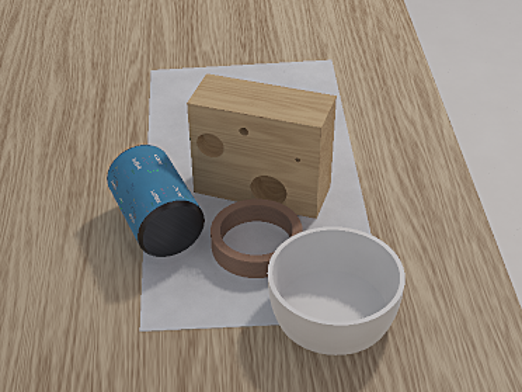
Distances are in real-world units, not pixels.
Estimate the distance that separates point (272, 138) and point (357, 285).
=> roughly 17 cm
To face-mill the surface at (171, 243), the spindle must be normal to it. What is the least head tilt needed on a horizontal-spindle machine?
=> roughly 0 degrees
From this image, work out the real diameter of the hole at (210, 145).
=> roughly 3 cm
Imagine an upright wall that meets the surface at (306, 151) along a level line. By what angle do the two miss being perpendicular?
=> roughly 89 degrees
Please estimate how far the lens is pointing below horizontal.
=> roughly 41 degrees
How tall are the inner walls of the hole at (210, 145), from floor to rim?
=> roughly 2 cm
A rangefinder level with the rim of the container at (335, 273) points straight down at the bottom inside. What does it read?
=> roughly 5 cm
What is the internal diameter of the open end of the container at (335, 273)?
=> roughly 12 cm
